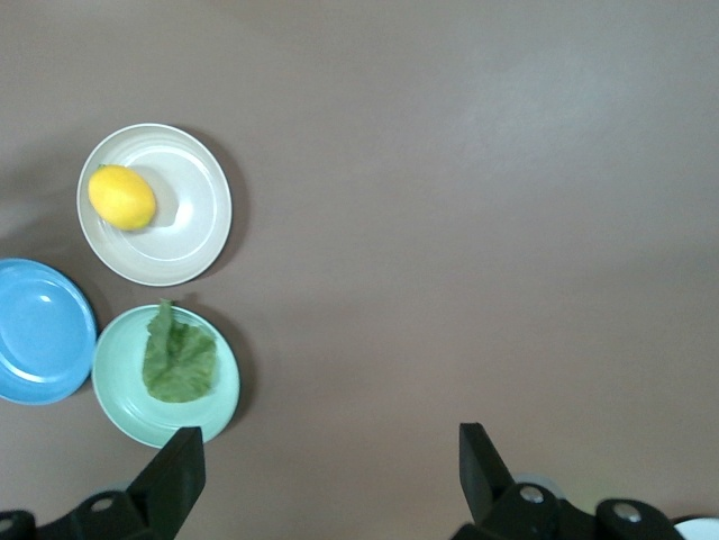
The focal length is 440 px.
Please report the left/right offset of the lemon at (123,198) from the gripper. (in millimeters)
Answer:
left by 261 millimeters
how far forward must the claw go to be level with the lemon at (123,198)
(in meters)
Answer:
0.350 meters
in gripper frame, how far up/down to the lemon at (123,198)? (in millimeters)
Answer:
up by 104 millimeters
